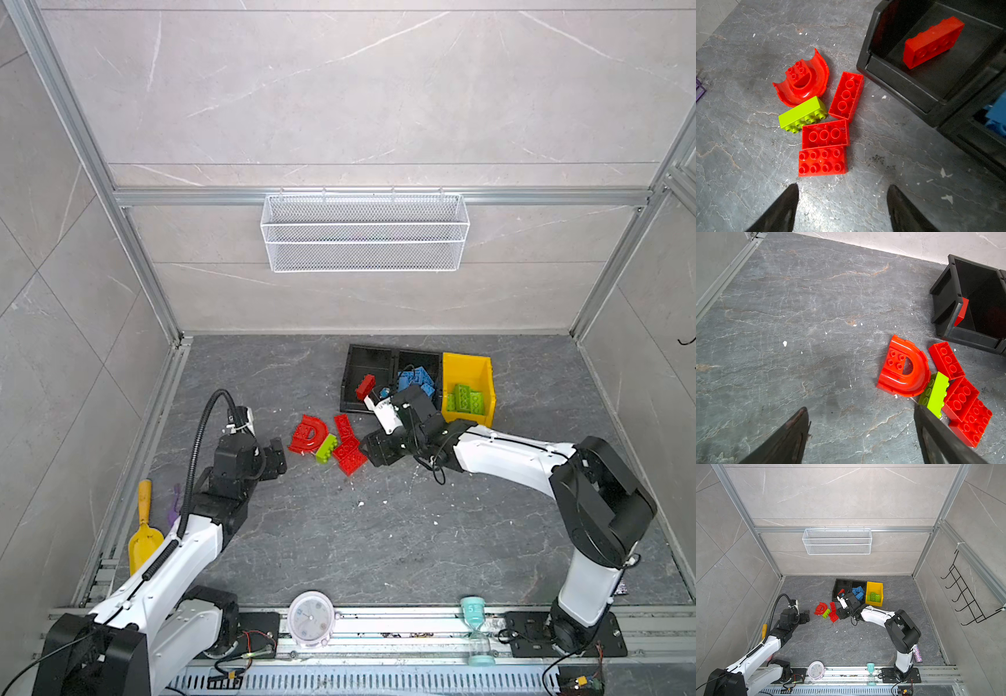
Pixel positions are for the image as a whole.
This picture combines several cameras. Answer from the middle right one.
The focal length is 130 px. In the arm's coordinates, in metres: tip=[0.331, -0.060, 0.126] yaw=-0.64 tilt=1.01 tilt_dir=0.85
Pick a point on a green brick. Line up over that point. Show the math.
Green brick: at (934, 392)
Spot straight below the gripper: (852, 421)
Gap right in the image: about 0.120 m
Gap up in the image: about 0.035 m
Image right, in the arm's axes = (cos(yaw), sin(yaw)) = (cos(-0.64), sin(-0.64)) = (0.802, -0.597)
Image up, in the arm's axes = (-sin(yaw), cos(yaw)) = (0.597, 0.802)
Move = gap right * image right + gap up * image up = 0.120 * (0.802, -0.597) + 0.035 * (0.597, 0.802) = (0.117, -0.044) m
Goal = tip + move = (0.331, -0.060) + (0.117, -0.044) = (0.448, -0.104) m
Distance to move = sqrt(0.117^2 + (-0.044)^2) = 0.125 m
Lined up before the move (within 0.02 m)? 0.125 >= 0.02, so no
